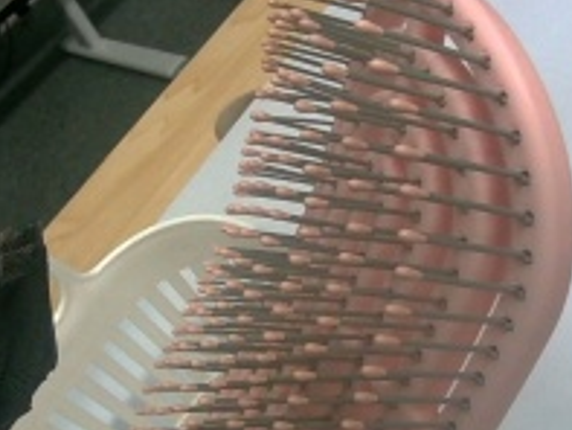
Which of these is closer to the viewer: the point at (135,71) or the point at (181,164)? The point at (181,164).
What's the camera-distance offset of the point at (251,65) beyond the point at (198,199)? 0.093 metres.
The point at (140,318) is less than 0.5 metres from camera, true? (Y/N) Y.
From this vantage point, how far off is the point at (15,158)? 1.596 metres.
